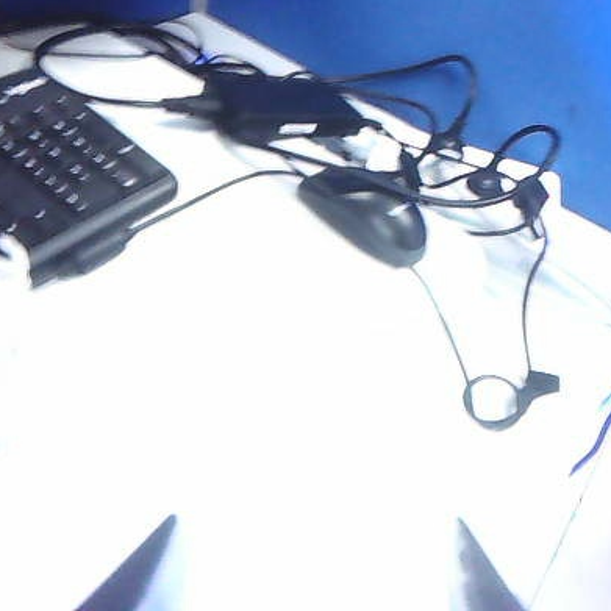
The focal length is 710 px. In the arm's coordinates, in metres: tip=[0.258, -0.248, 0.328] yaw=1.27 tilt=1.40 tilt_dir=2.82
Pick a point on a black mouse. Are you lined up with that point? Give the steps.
Black mouse: pixel (366, 213)
Going straight down, the gripper lands: below the image
Gap right in the image ≈ 0.028 m
Gap up in the image ≈ 0.349 m
Image right, in the arm's axes = (cos(yaw), sin(yaw)) = (cos(1.27), sin(1.27)) = (0.296, 0.955)
Image up, in the arm's axes = (-sin(yaw), cos(yaw)) = (-0.955, 0.296)
Move = gap right × image right + gap up × image up = 0.028 × (0.296, 0.955) + 0.349 × (-0.955, 0.296) = (-0.325, 0.130) m
New position = tip + move = (0.258, -0.248) + (-0.325, 0.130) = (-0.067, -0.118) m
Length of the move = √((-0.325)² + 0.130²) = 0.350 m
Lined up (within 0.02 m)? 0.350 ≥ 0.02, so no
